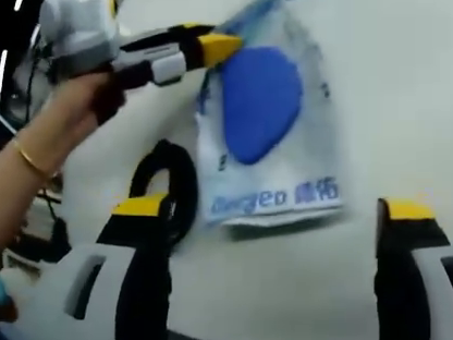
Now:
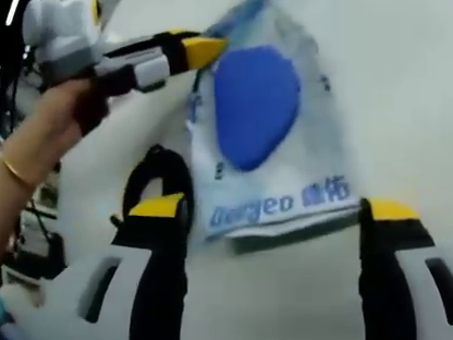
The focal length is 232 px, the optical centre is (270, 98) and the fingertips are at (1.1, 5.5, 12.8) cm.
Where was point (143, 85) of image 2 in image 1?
[159, 80]
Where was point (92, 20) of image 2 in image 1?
[109, 15]
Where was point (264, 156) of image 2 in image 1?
[264, 151]
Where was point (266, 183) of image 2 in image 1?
[264, 177]
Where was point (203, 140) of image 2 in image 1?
[209, 132]
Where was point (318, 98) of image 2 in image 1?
[317, 105]
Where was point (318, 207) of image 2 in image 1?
[308, 205]
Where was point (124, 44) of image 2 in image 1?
[140, 36]
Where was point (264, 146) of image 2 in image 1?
[264, 144]
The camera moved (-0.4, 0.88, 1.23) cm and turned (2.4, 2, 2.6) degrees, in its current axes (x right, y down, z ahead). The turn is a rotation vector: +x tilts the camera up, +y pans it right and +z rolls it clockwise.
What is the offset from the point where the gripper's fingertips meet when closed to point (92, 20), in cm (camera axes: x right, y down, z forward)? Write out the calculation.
Same point in image 1: (109, 15)
Lens distortion: too large to triangulate
Estimated depth ≈ 13.5 cm
Right of the camera ≈ -14.2 cm
Down from the camera ≈ -6.2 cm
Offset = (right, down, depth) − fingertips = (-14.2, -6.2, 13.5) − (1.1, 5.5, 12.8) = (-15.3, -11.7, 0.7) cm
Between the fingers? no
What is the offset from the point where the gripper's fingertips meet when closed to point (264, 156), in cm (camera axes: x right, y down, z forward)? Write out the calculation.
Same point in image 1: (264, 151)
Lens distortion: small
Corrected for the turn = (264, 151) rotated by (-2.4, -2, -2.6) degrees = (258, 162)
Shift in x = 258 − 264 = -6 px, too small to triangulate
Estimated depth ≈ 15.4 cm
Right of the camera = (x − centre x) × depth / focal length = (264 − 270) × 15.4 / 232 = -0.4 cm
Down from the camera = (y − centre y) × depth / focal length = (156 − 98) × 15.4 / 232 = 3.9 cm
Offset = (right, down, depth) − fingertips = (-0.4, 3.9, 15.4) − (1.1, 5.5, 12.8) = (-1.5, -1.6, 2.6) cm
Between the fingers? no
